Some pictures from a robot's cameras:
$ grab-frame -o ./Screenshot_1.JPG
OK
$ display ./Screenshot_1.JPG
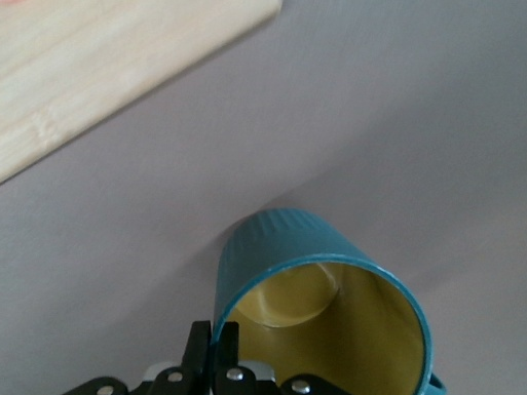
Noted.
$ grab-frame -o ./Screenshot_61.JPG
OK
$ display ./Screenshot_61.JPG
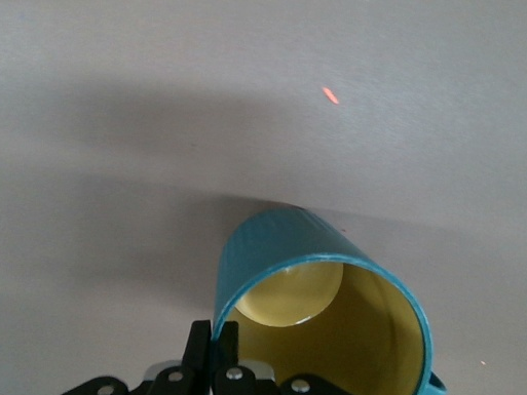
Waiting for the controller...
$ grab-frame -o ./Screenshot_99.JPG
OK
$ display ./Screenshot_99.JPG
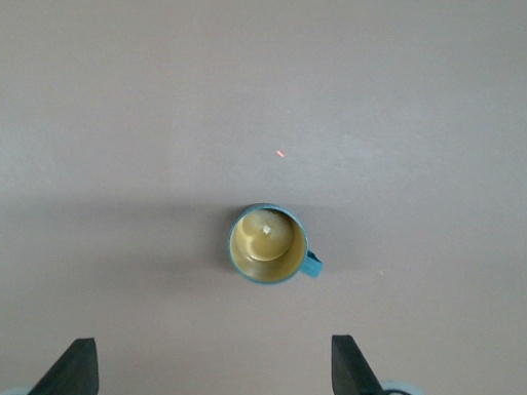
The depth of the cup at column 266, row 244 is 48.8 cm.
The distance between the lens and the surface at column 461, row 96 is 49.7 cm.
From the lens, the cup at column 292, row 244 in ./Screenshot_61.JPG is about 16.1 cm away.
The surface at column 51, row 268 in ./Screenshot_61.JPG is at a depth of 24.3 cm.
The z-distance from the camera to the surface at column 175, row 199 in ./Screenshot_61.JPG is 23.3 cm.
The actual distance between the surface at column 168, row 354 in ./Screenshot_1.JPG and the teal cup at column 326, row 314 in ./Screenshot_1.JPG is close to 10.7 cm.
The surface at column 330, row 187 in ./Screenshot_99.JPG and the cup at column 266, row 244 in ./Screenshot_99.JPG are 10.7 cm apart.
